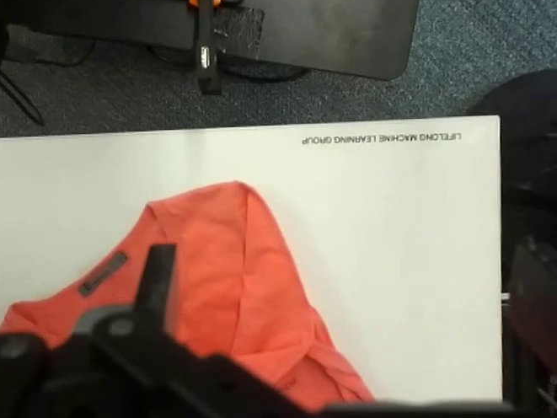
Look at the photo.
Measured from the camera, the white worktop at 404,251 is 643 millimeters away.
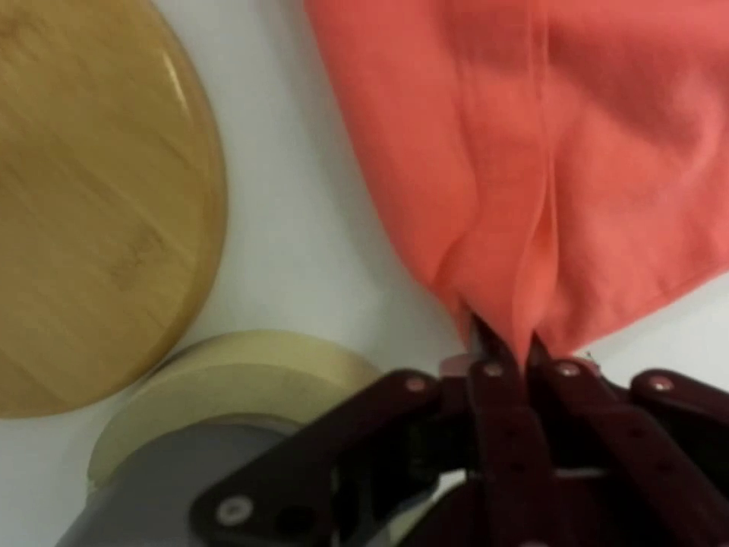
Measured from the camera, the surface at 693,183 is 158 millimeters away.
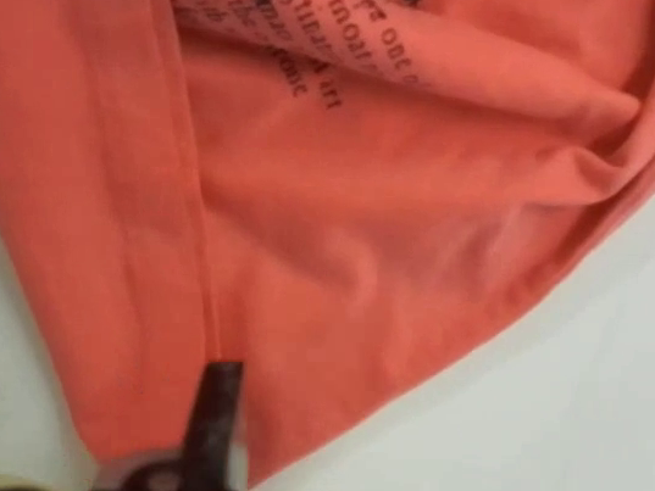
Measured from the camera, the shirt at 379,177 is 267 millimeters away.
